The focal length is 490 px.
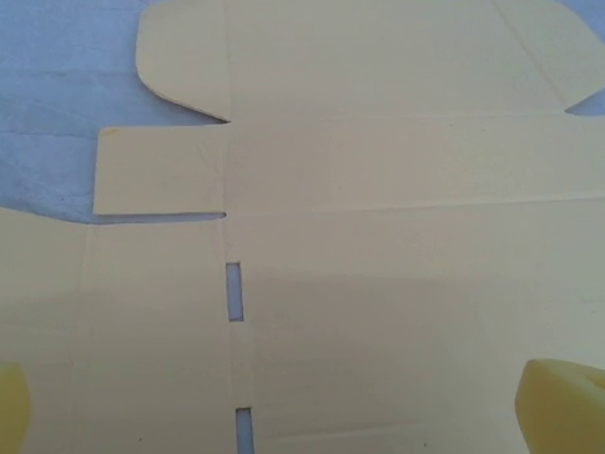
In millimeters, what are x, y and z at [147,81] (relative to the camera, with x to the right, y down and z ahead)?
(-65, -61, 198)

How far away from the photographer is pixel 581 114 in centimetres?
21.8

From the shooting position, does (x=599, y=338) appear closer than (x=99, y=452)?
No

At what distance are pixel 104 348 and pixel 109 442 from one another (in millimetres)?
25

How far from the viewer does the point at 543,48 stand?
9.51 inches

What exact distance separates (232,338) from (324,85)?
117 millimetres

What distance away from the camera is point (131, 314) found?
5.73 inches

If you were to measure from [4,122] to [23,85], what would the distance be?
21 mm

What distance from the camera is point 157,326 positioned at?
0.145m

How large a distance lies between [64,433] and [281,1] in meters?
0.208

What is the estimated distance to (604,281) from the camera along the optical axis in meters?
0.173

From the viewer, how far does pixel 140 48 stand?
0.687 feet

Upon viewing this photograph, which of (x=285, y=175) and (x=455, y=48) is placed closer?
(x=285, y=175)

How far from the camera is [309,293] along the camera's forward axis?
157mm

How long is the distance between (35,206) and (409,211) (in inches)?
5.16

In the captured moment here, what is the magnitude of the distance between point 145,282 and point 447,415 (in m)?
0.097

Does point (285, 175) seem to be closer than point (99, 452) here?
No

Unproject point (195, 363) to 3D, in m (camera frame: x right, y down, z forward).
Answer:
(-0.031, 0.039, 0.141)

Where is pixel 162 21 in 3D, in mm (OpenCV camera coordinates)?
(-65, -96, 221)

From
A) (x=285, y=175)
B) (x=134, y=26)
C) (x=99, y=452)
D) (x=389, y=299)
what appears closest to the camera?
(x=99, y=452)

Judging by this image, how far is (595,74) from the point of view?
0.235 m

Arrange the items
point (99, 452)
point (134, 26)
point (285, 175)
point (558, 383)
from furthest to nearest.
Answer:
point (134, 26)
point (285, 175)
point (99, 452)
point (558, 383)

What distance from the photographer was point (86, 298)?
0.146m
